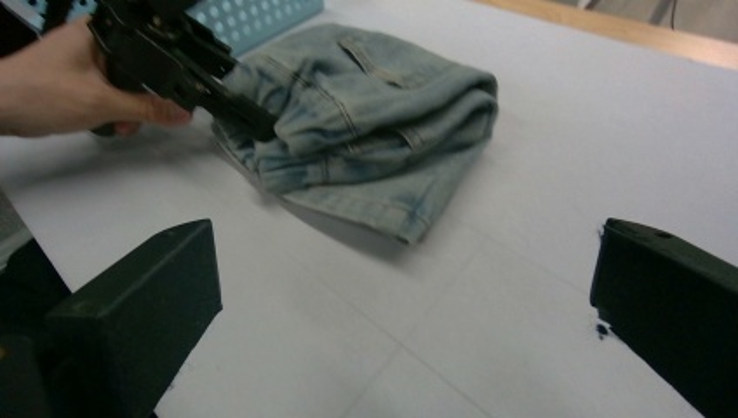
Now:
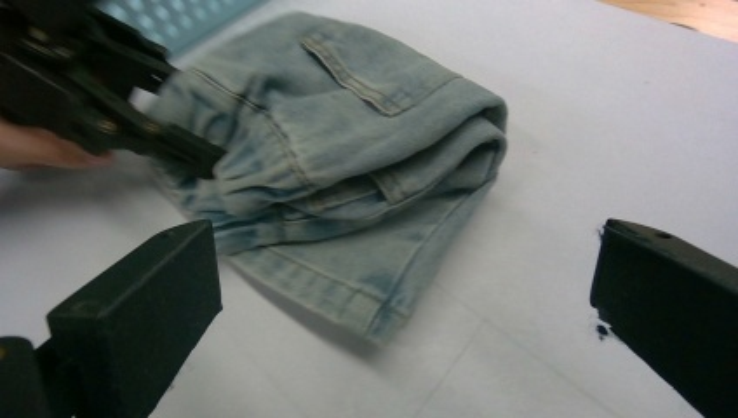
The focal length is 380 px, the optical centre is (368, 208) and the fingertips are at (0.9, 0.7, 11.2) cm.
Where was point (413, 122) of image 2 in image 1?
[428, 90]
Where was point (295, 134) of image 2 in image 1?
[340, 96]
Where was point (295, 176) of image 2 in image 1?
[343, 120]
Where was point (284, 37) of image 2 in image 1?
[325, 37]
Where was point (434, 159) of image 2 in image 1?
[444, 117]
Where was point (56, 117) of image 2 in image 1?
[165, 78]
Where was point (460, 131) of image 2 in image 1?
[463, 97]
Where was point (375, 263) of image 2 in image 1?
[402, 188]
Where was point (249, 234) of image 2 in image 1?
[301, 174]
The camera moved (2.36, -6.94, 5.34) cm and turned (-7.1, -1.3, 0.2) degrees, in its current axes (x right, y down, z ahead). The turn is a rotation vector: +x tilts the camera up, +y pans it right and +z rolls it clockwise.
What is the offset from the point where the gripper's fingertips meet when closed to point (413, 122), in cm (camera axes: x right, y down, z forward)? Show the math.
In image 1: (428, 90)
Lens distortion: small
Corrected for the turn = (428, 90) rotated by (7.1, 1.3, -0.2) degrees = (439, 35)
Parallax in y = 35 − 122 = -87 px
Pixels from centre = 35 − 208 = -173 px
Depth = (focal length × move down − pixels from centre × move ahead) ÷ parallax = (380 × (-6.94) − (-173) × 5.34) ÷ (-87) = (-2637.2 − (-923.82)) ÷ (-87) = -1713.38 ÷ (-87) = 19.7 cm
Right of the camera = (x − centre x) × depth ÷ focal length = (413 − 368) × 19.7 ÷ 380 = 2.3 cm
Down from the camera = (y − centre y) × depth ÷ focal length = (122 − 208) × 19.7 ÷ 380 = -4.5 cm
Offset = (right, down, depth) − fingertips = (2.3, -4.5, 19.7) − (0.9, 0.7, 11.2) = (1.4, -5.2, 8.5) cm
Would closing now pinch that exact spot? no
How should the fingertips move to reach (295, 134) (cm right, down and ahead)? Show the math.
In image 1: (340, 96)
Lens distortion: small
Corrected for the turn = (340, 96) rotated by (7.1, 1.3, -0.2) degrees = (347, 43)
Parallax in y = 43 − 134 = -91 px
Pixels from centre = 43 − 208 = -165 px
Depth = (focal length × move down − pixels from centre × move ahead) ÷ parallax = (380 × (-6.94) − (-165) × 5.34) ÷ (-91) = (-2637.2 − (-881.1)) ÷ (-91) = -1756.1 ÷ (-91) = 19.3 cm
Right of the camera = (x − centre x) × depth ÷ focal length = (295 − 368) × 19.3 ÷ 380 = -3.7 cm
Down from the camera = (y − centre y) × depth ÷ focal length = (134 − 208) × 19.3 ÷ 380 = -3.8 cm
Offset = (right, down, depth) − fingertips = (-3.7, -3.8, 19.3) − (0.9, 0.7, 11.2) = (-4.6, -4.5, 8.1) cm
Would closing now pinch that exact spot? no
